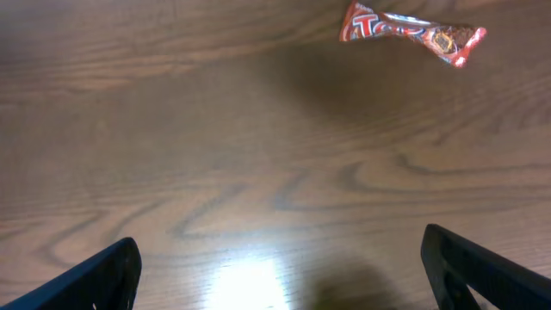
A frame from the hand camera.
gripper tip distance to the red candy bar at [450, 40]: 392 mm
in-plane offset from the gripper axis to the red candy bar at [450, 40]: right 226 mm / up 57 mm
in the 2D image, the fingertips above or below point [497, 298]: above
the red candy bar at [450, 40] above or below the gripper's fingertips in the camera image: above
